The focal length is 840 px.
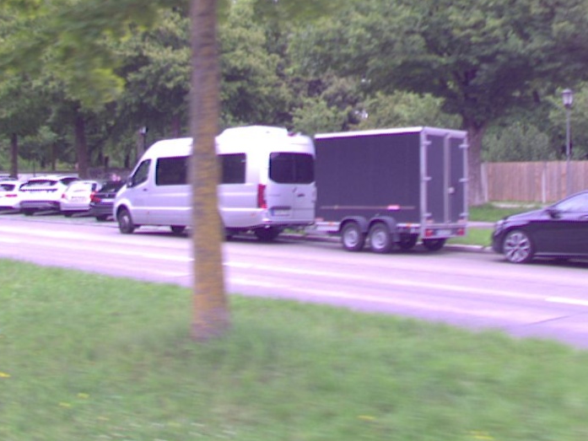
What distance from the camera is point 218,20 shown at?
280 inches

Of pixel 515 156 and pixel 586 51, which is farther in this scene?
pixel 515 156

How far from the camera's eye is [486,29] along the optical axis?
2100 centimetres

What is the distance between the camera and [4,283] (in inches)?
426

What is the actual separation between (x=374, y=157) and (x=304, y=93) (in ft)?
116

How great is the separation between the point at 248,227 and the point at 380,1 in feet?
21.6

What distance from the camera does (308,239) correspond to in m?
20.4

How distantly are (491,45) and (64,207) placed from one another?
19.5m

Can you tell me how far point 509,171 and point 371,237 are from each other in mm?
21009

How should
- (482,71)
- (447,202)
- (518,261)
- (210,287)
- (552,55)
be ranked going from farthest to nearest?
(482,71) > (552,55) > (447,202) > (518,261) > (210,287)

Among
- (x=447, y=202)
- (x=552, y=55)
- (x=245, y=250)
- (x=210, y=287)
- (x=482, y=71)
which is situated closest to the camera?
(x=210, y=287)

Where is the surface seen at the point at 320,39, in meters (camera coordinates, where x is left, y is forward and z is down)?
(-0.77, 22.97, -4.85)

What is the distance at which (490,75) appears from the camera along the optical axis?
22193mm

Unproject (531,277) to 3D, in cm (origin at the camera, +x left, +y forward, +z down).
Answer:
(-384, 1331, 90)

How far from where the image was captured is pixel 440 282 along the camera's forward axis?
491 inches

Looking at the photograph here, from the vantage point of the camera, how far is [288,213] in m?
20.7

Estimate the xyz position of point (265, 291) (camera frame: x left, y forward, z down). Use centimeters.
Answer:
(35, 1153, 91)

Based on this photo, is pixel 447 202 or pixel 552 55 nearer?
pixel 447 202

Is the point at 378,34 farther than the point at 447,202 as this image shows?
Yes

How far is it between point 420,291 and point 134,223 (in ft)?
47.5

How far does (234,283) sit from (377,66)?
1112 centimetres

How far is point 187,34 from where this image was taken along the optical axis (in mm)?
5953

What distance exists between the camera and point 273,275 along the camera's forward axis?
13831 millimetres
